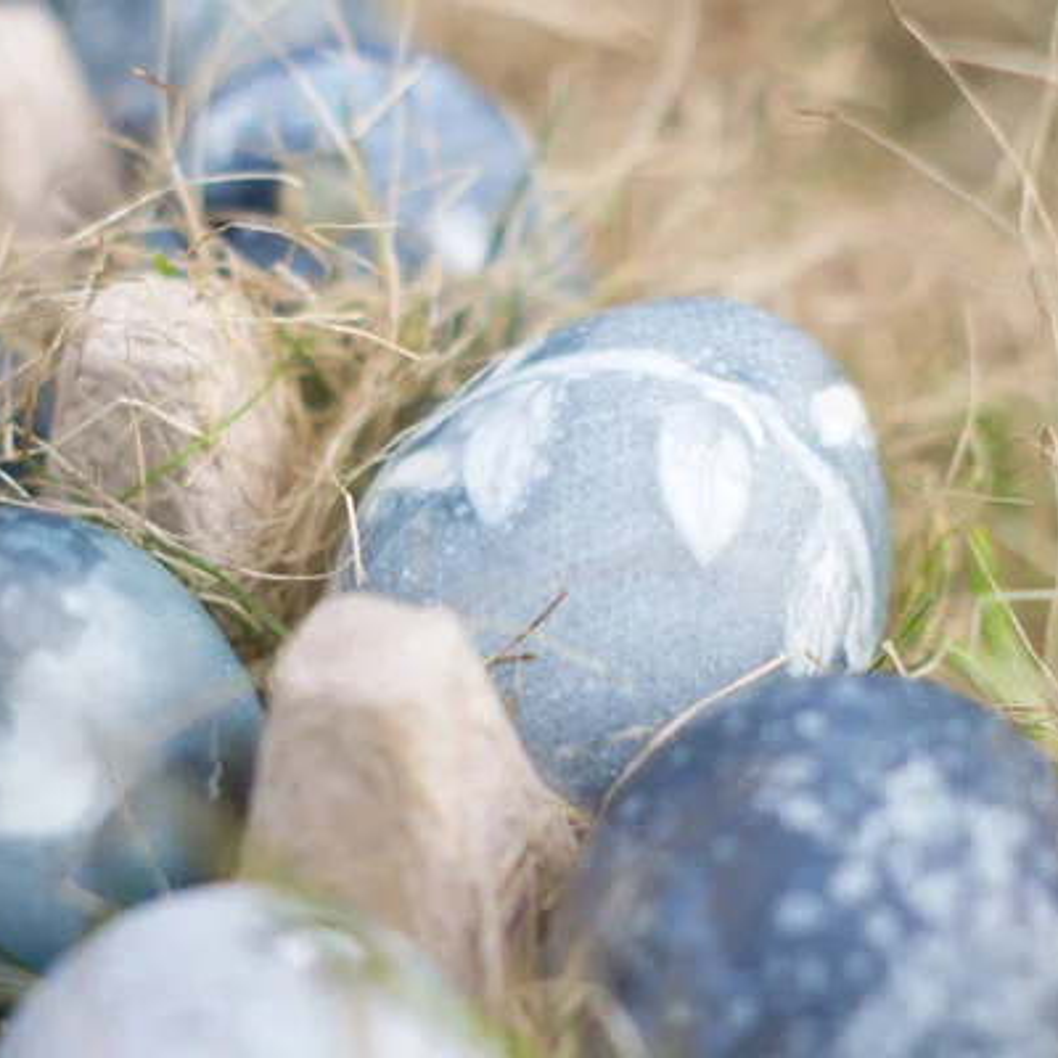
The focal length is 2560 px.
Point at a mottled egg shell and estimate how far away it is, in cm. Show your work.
Position in the image: (641, 522)
Endpoints: (334, 585), (879, 469)
Size in the image = √((879 - 334)² + (585 - 469)²) = 557 px
Physical size ≈ 4.9 cm
Depth = focal length · physical size / size in the image = 2560 · 4.9 / 557 = 22.5 cm
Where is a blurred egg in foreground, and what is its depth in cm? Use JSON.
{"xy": [6, 736], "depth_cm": 20.4}
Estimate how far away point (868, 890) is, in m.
0.189
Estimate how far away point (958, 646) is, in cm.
25.1
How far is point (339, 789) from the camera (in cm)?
20.0
